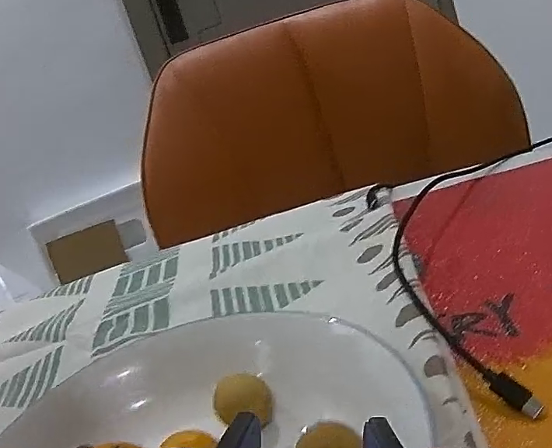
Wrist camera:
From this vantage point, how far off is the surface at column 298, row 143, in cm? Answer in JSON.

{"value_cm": 75.0}

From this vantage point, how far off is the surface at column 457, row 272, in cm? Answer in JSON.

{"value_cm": 33.8}

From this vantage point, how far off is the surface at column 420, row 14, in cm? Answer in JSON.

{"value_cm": 72.1}

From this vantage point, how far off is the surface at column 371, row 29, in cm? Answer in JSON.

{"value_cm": 73.6}

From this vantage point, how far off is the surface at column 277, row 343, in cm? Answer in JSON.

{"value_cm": 26.3}

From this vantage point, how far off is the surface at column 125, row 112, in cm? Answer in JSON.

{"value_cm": 167.4}

